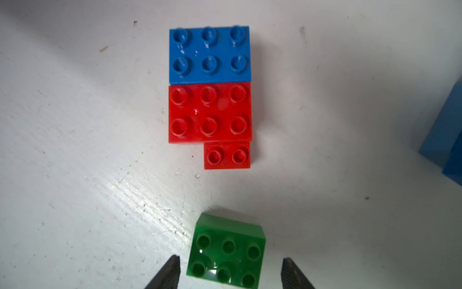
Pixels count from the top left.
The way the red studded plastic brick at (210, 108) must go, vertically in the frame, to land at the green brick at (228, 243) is down.
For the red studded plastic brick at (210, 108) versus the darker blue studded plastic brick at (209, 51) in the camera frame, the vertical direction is down.
